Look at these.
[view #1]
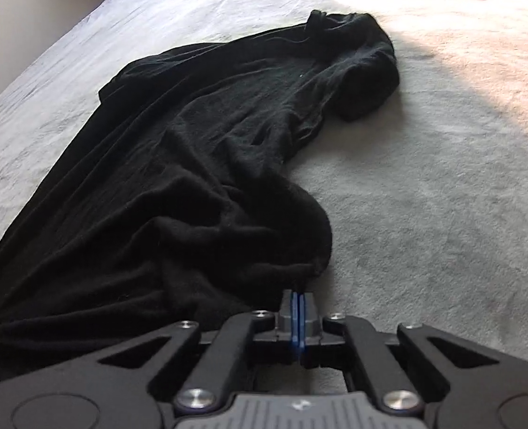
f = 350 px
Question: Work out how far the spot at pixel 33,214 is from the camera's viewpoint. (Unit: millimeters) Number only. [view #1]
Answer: 297

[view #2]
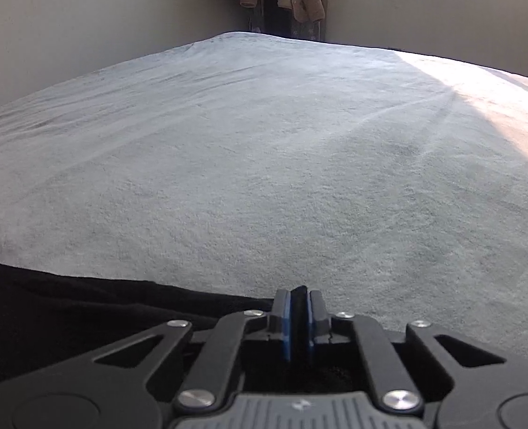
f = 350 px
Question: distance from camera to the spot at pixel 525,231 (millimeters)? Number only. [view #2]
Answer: 191

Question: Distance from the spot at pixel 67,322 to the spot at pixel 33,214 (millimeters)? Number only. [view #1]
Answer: 172

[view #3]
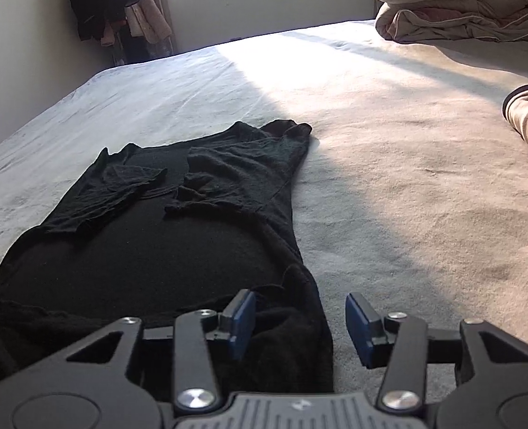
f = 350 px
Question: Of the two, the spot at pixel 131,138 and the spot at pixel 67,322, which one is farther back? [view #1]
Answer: spot at pixel 131,138

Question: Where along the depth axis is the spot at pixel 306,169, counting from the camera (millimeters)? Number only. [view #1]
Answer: 228

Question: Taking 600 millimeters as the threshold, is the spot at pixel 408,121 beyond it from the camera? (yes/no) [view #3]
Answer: no

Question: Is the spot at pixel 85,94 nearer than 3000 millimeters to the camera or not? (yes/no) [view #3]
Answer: yes

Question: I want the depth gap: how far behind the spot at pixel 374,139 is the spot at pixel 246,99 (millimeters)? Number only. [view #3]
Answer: 231

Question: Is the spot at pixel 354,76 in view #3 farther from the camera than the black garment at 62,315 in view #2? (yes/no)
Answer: yes

